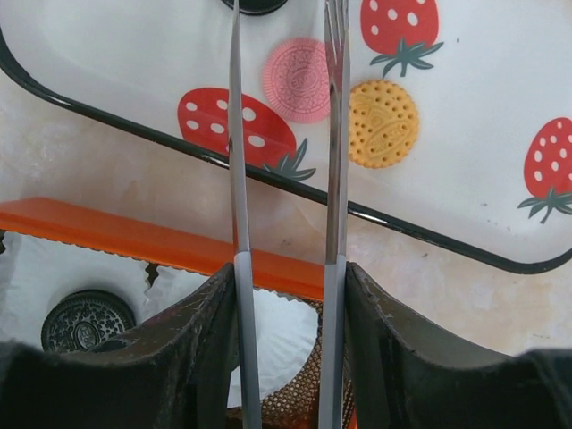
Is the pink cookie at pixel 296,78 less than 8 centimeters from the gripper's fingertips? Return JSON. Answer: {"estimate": false}
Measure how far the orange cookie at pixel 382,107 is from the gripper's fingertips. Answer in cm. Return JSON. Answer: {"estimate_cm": 11.4}
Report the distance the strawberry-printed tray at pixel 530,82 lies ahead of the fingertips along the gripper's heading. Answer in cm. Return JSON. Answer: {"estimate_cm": 13.1}
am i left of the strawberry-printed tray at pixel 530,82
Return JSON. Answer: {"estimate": true}
